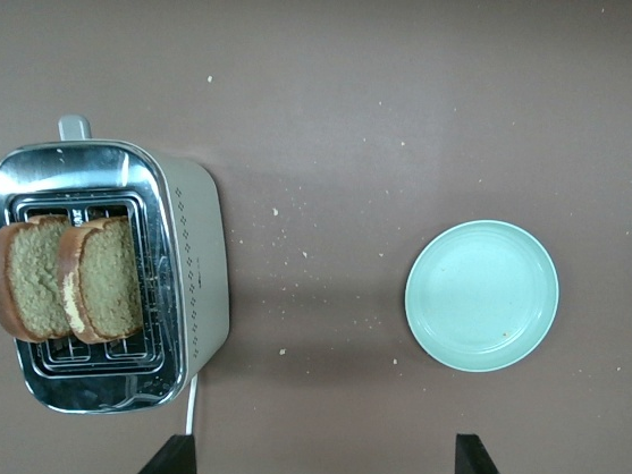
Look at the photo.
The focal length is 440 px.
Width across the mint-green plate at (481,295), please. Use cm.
19.9
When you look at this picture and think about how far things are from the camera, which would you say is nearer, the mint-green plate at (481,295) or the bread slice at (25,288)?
bread slice
